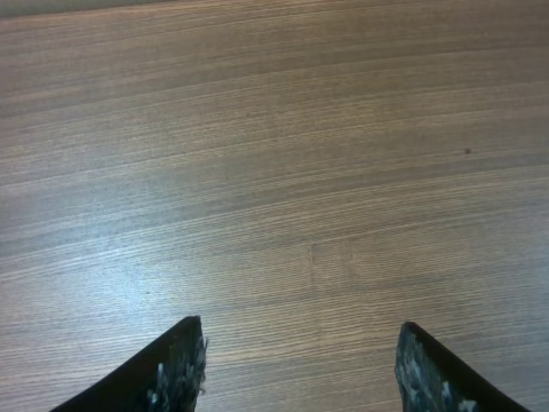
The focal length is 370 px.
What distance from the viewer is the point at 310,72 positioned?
1.279 ft

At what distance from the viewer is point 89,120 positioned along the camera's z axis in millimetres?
395

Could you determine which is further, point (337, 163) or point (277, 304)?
point (337, 163)

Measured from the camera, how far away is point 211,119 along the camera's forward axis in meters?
0.387

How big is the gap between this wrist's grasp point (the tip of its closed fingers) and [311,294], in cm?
25.7

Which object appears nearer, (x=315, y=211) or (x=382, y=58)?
(x=315, y=211)

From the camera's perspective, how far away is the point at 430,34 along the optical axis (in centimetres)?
39.0

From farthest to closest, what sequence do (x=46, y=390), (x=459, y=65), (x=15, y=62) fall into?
(x=15, y=62) → (x=459, y=65) → (x=46, y=390)

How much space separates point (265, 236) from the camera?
35.9 cm

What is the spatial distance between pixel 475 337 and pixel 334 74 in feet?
0.962

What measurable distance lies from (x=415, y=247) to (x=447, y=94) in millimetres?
167

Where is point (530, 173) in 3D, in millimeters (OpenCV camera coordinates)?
(259, -33, 354)

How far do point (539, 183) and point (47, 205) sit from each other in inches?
19.28

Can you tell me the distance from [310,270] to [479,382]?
0.953 feet

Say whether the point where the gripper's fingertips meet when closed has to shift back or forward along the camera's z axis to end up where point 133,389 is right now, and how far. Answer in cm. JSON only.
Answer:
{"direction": "back", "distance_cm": 3.4}

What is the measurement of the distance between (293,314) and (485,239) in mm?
199

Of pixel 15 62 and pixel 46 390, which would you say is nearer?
pixel 46 390

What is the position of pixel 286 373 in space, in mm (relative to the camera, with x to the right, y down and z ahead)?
(11, 151, 333)

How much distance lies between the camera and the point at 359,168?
36.6 centimetres

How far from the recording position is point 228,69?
39.6 centimetres

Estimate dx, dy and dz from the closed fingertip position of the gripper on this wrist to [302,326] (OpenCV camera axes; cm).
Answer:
(1.9, 7.7, 24.6)

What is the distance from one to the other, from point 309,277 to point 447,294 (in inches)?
5.19

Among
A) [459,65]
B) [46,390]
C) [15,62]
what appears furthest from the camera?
[15,62]

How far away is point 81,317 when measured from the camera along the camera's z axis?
1.167ft

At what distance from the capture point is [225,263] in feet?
1.170

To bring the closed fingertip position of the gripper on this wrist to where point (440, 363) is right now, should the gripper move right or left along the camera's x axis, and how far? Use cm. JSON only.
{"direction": "right", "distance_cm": 2.5}

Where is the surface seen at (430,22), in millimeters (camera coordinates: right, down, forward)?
(172, -202, 393)
